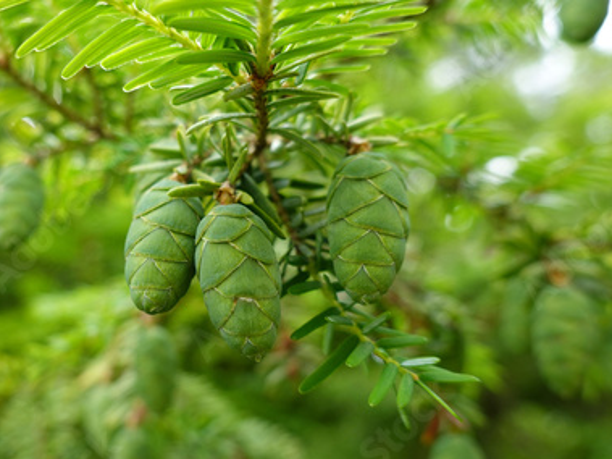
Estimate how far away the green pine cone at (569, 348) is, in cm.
14.6
